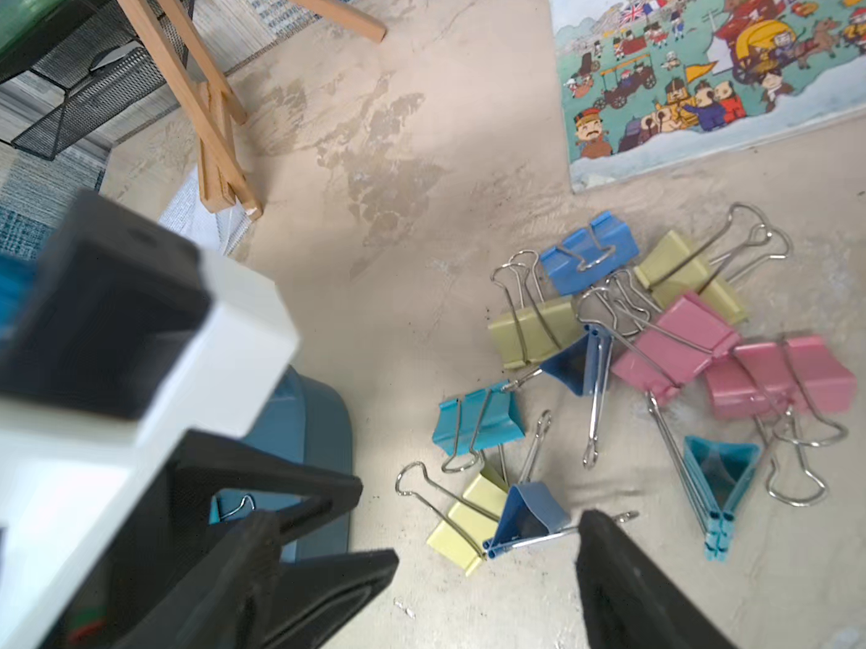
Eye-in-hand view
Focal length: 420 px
Prompt: What planar move lines the claw up with the blue clip at pixel (595, 249), no forward motion?
Response: right by 9.9 cm, then up by 0.3 cm

Prompt: Please report the distance between the fingertips and the yellow binder clip at pixel (533, 331).
Response: around 17.2 cm

Prompt: Compute the lateral displacement of the pink clip at pixel (694, 324) from the center of the fingertips.
Response: right by 12.8 cm

Prompt: Along the approach axis only, how far from the fingertips to the blue clip at pixel (595, 249)?
Response: around 17.2 cm

Prompt: How much more must the gripper move forward for its fingers to be level with the pink clip at pixel (694, 324)?
Response: around 11.4 cm

